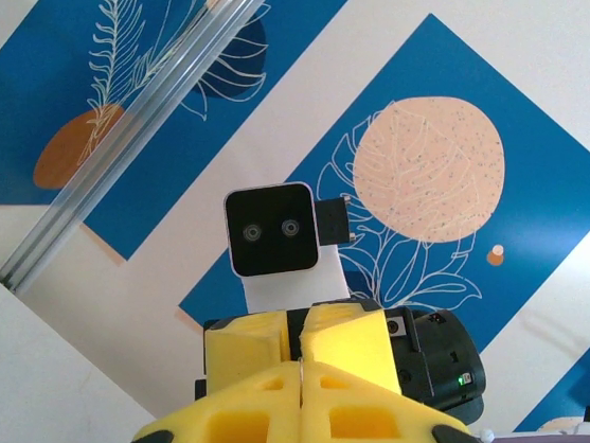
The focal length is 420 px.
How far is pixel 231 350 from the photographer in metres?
0.114

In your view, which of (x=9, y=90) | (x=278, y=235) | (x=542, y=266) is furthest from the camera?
(x=542, y=266)

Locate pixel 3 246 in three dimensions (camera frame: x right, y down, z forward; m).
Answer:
(-0.437, 0.037, 0.619)

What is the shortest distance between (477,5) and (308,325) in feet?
2.330

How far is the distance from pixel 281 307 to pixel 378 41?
23.09 inches

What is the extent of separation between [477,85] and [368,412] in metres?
0.694

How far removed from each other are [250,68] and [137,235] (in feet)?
1.075

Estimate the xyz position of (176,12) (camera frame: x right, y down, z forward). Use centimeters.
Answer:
(-16.2, -28.5, 56.8)

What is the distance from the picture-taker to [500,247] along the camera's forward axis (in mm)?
661

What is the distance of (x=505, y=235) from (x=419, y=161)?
0.595 ft

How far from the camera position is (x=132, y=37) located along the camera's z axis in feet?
1.738

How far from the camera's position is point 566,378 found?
2.167 feet

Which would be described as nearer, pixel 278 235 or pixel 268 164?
pixel 278 235

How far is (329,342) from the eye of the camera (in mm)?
105

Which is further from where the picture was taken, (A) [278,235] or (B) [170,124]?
(B) [170,124]

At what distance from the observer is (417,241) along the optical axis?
2.184 ft

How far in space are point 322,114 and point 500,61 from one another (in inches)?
11.51

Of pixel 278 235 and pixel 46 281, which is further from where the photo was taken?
pixel 46 281

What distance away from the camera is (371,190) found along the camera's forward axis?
0.667m

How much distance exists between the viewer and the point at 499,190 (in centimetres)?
65.9

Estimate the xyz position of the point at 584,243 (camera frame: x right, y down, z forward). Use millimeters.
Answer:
(461, 35, 656)

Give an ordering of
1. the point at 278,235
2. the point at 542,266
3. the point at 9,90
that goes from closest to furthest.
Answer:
1. the point at 278,235
2. the point at 9,90
3. the point at 542,266

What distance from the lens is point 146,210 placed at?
0.681 m
